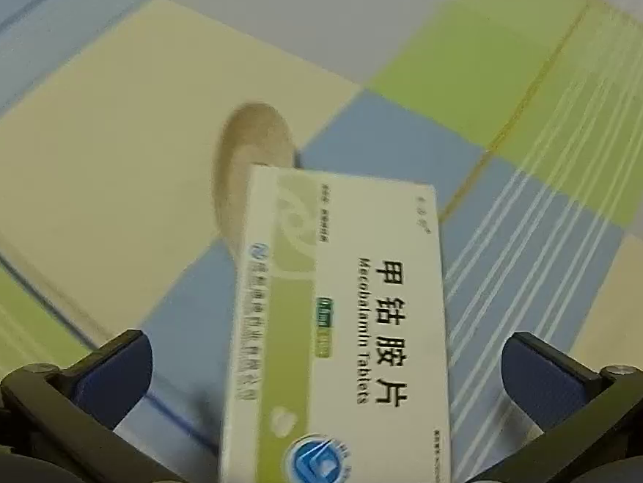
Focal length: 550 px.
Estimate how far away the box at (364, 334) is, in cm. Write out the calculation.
Real size ≈ 6.9 cm
Opposite edges: (234, 325), (445, 340)
Size in pixels = √((445 − 234)² + (340 − 325)²) = 212 px
Depth = focal length × real size ÷ size in pixels = 550 × 6.9 ÷ 212 = 17.9 cm
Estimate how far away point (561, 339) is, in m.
0.200
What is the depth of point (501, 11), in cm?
30.7
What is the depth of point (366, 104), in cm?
26.1
